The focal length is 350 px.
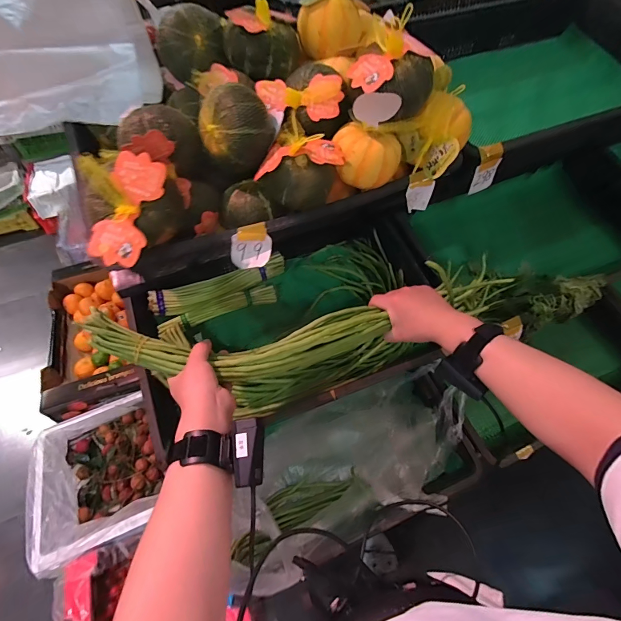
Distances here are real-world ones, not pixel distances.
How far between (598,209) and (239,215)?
101.6cm

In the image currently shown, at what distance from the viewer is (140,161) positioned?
423 mm

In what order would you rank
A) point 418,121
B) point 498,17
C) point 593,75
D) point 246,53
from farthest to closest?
point 498,17, point 593,75, point 246,53, point 418,121

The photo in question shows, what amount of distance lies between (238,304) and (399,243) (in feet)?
1.289

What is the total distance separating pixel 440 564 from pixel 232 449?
1.347 metres

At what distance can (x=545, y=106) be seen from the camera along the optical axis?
865 mm

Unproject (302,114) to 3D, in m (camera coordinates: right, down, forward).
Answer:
(-0.011, -0.286, 0.517)

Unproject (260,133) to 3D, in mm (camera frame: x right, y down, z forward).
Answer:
(-67, -235, 470)

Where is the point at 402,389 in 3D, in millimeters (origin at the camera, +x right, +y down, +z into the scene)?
(248, 212, 950)

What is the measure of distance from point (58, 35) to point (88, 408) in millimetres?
927

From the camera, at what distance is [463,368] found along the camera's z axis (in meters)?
0.486

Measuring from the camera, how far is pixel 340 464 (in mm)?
875

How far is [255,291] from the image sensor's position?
78.6 centimetres

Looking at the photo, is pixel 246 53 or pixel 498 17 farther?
pixel 498 17

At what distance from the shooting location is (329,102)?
0.497 m

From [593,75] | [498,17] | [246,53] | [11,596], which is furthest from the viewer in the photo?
[11,596]

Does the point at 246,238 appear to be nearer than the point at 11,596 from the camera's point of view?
Yes

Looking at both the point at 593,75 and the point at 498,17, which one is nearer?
the point at 593,75

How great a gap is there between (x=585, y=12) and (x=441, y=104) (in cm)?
86.6

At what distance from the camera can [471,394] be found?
1.633 ft

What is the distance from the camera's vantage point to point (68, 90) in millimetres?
563

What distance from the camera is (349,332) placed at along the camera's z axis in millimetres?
528

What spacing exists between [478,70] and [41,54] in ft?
3.072
